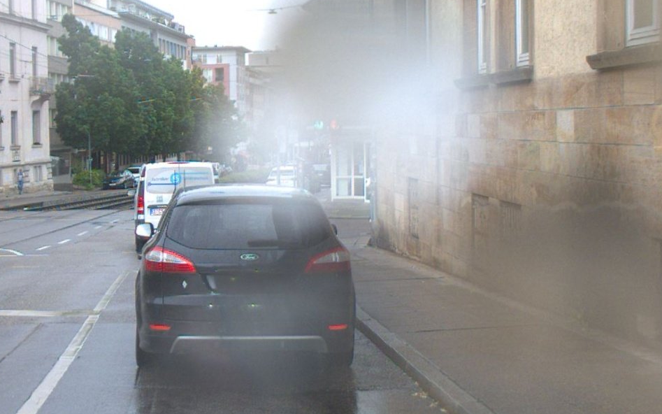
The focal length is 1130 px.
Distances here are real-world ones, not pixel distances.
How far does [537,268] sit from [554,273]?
0.62 meters

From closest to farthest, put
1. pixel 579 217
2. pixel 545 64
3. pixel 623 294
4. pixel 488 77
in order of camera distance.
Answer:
pixel 623 294 < pixel 579 217 < pixel 545 64 < pixel 488 77

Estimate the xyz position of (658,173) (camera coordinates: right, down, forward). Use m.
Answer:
(2.58, -0.26, 9.21)

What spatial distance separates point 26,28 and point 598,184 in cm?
6963

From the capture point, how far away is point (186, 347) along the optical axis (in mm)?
8353

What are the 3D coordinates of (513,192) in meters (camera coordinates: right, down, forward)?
(2.09, -0.16, 13.28)

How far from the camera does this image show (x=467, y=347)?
959cm

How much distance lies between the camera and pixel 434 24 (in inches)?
678

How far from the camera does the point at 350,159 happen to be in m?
42.4

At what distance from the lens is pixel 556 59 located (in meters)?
11.6

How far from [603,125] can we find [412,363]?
9.17 feet

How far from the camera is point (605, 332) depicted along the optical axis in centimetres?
1016

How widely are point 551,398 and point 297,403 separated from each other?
1896 mm

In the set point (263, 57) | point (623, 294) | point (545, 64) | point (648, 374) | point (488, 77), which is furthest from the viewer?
point (263, 57)

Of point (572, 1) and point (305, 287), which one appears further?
point (572, 1)

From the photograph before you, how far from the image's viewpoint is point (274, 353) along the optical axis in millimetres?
8390

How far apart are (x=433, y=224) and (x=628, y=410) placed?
10.8 meters

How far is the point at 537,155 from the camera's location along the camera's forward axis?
483 inches

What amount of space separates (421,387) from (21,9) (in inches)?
2778

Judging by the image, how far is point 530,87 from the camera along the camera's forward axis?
41.1 feet

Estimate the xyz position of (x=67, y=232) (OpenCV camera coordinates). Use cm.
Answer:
(-775, 73, 3272)

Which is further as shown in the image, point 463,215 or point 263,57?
point 263,57

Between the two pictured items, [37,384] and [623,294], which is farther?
[623,294]
